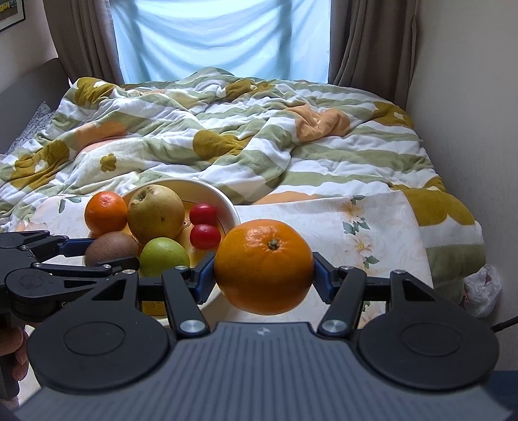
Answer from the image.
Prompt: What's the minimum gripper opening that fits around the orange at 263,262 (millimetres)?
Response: Looks like 48 mm.

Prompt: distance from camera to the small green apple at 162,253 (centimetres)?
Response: 20.9 cm.

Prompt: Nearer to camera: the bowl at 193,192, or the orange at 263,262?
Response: Closer: the orange

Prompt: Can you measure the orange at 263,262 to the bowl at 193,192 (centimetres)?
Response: About 22.4 cm, straight-line.

